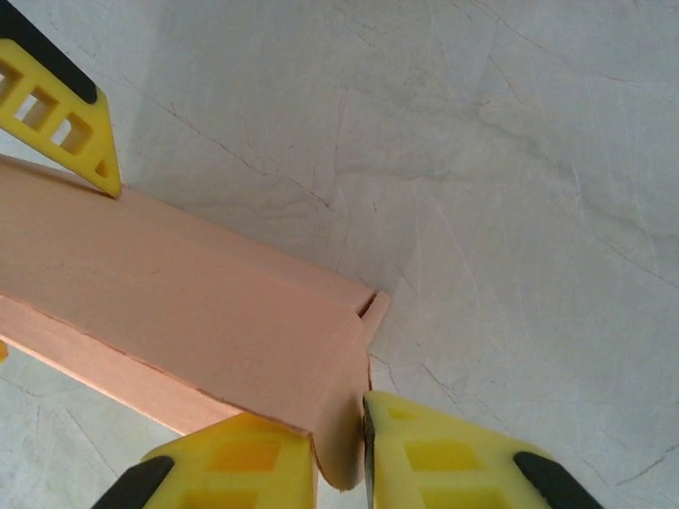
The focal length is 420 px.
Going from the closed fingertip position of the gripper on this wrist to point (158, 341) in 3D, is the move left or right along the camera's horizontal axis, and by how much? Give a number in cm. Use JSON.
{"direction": "left", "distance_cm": 3.9}

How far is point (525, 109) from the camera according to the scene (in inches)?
7.45

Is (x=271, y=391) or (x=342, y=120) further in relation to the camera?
(x=342, y=120)

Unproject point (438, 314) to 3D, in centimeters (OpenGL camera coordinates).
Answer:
(4.9, -2.8, -19.7)

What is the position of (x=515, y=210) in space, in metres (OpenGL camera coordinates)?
(0.083, 0.021, -0.190)

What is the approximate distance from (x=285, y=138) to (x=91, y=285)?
13.3cm

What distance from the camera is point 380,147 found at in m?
0.201

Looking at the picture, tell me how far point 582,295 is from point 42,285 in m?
0.201

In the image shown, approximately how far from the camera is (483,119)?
193 mm

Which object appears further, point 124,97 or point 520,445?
point 124,97

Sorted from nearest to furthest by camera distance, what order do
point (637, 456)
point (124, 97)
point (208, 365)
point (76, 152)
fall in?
point (208, 365) < point (76, 152) < point (637, 456) < point (124, 97)

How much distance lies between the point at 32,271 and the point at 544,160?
19.6 cm

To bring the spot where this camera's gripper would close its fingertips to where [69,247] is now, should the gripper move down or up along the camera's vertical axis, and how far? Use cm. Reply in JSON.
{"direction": "up", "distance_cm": 3.7}

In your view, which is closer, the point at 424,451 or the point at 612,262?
the point at 424,451

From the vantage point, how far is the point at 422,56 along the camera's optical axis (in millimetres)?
197

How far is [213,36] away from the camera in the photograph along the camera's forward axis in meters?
0.216

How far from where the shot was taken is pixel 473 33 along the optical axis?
193mm

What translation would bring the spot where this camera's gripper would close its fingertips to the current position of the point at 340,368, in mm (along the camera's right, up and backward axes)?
(0, 11, 2)

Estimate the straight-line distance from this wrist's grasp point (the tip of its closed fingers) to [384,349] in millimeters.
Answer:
111

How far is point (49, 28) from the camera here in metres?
0.233

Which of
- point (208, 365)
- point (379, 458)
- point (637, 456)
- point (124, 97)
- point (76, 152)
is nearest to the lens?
point (379, 458)

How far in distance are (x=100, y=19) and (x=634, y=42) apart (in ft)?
0.878

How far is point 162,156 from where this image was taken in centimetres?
22.1

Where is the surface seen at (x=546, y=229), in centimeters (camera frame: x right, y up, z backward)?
(9.6, 1.2, -18.8)

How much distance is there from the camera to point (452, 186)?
19.5 centimetres

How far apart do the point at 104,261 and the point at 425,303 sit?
0.138 m

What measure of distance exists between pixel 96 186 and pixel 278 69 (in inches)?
4.49
